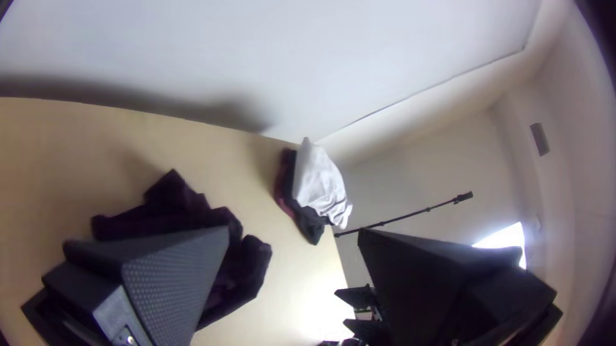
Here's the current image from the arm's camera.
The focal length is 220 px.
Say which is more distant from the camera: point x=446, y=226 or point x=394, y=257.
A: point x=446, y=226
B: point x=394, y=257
A

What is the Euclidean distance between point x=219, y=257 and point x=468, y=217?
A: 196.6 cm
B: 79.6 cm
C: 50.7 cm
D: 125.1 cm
A

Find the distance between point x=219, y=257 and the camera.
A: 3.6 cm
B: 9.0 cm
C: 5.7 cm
B

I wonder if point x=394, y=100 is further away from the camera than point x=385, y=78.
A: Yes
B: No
A

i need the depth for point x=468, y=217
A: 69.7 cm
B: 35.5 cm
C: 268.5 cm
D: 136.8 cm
D

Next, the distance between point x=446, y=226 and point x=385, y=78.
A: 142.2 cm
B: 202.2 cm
A

